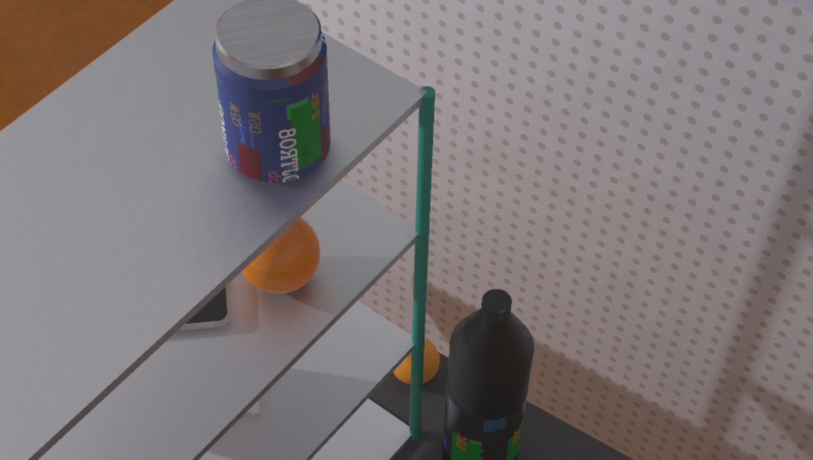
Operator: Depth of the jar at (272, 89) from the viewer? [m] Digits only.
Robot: 1.04
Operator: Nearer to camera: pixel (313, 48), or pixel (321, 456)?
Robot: pixel (313, 48)
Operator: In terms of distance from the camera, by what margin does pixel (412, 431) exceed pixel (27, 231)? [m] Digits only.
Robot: 0.53
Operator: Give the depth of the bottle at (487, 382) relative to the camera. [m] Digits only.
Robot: 1.43
